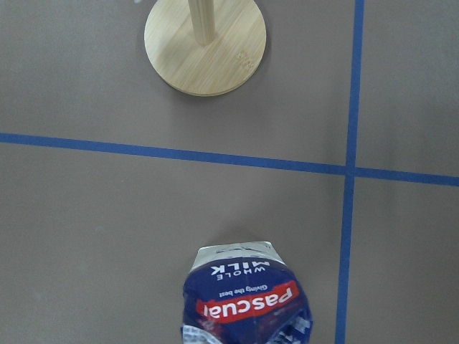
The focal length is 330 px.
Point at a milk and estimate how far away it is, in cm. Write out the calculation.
Pixel: (243, 301)
Opposite edges: (183, 292), (304, 292)
Apparent size = 304 - 183 = 121 px
True size ≈ 6.7 cm
Distance from the camera = focal length · true size / apparent size = 330 · 6.7 / 121 = 18.3 cm
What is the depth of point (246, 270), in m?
0.200
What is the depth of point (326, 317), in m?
0.332
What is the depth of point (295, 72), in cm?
35.4
